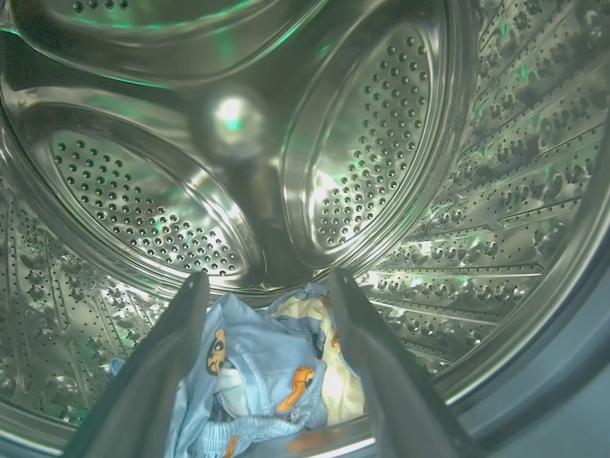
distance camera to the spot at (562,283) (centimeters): 13.6
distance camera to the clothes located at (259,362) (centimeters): 21.4
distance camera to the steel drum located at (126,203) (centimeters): 37.5
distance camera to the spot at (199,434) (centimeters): 17.4
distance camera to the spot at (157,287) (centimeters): 40.9
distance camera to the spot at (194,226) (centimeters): 39.5
